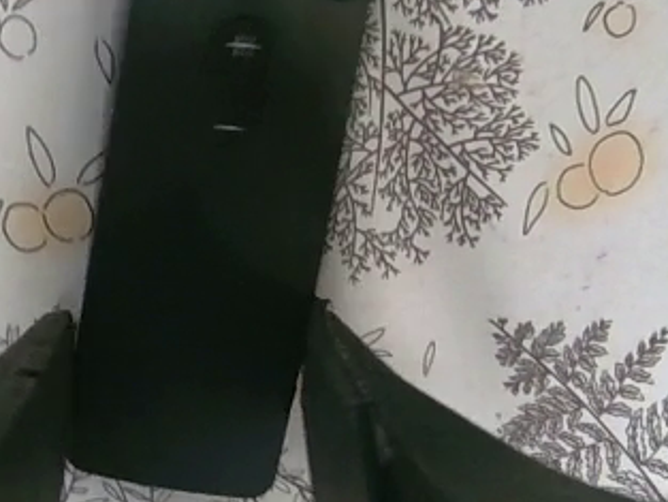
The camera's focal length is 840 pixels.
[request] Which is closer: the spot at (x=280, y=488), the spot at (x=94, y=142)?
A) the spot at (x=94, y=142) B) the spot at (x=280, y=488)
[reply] A
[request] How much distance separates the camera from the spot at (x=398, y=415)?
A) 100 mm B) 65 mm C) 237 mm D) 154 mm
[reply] A
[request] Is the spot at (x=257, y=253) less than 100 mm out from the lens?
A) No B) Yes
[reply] A
